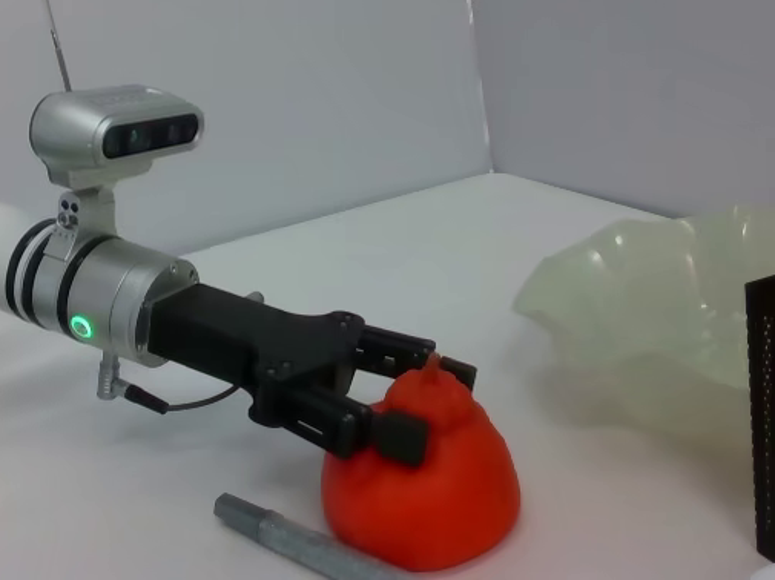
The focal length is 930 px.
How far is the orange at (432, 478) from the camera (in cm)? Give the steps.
Physical size ≈ 7.5 cm
Opposite edges: (364, 551), (489, 418)
Apparent size = √((489 − 364)² + (551 − 418)²) = 183 px
Distance from the camera = focal length × physical size ÷ apparent size = 930 × 7.5 ÷ 183 = 38.1 cm
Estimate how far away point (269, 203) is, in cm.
90.5
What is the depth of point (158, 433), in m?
0.536
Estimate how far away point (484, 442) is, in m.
0.386
